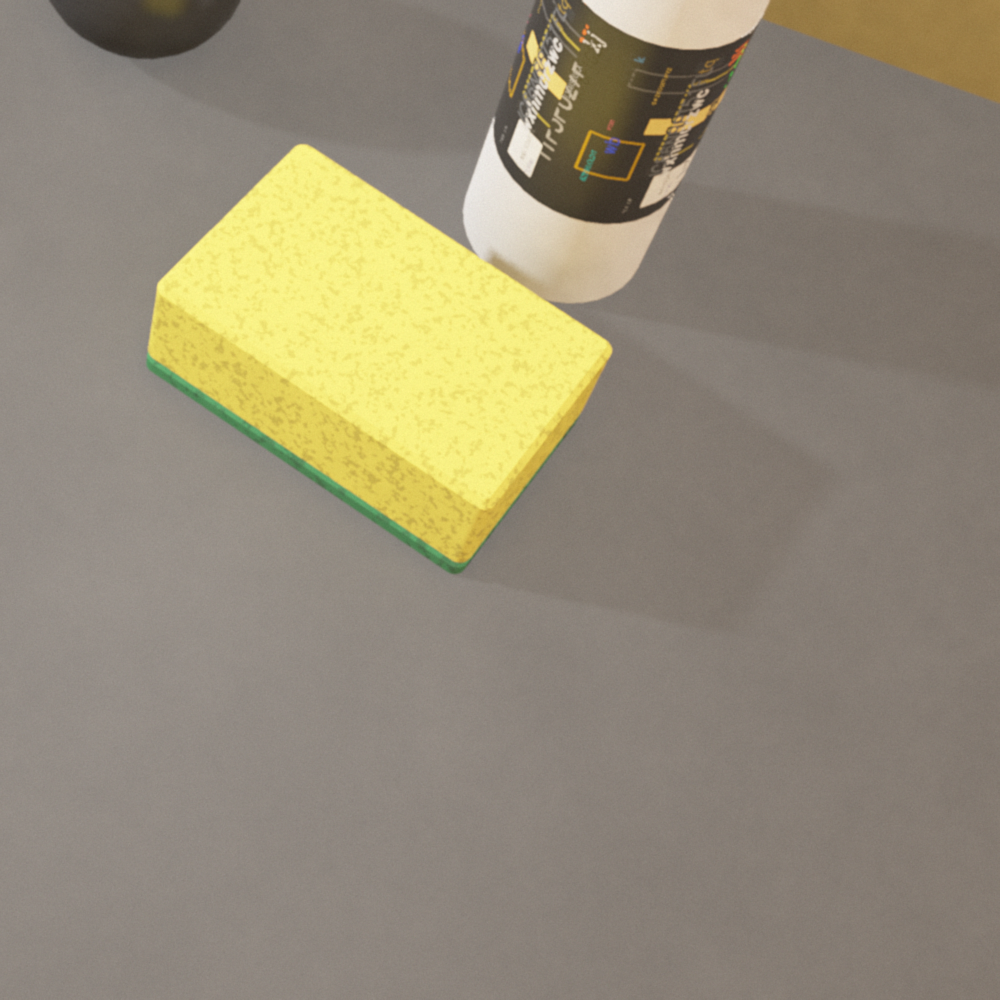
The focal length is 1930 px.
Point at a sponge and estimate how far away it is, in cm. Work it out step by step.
Location: (374, 355)
Edges: (204, 238), (542, 466)
Size in pixels = sqrt((542 - 204)^2 + (466 - 238)^2) = 408 px
Physical size: about 11.5 cm
Distance from the camera = focal length * physical size / size in pixels = 1930 * 11.5 / 408 = 54.4 cm
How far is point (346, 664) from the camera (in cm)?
52.7
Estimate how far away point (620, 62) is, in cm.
52.1
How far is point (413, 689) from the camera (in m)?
0.53
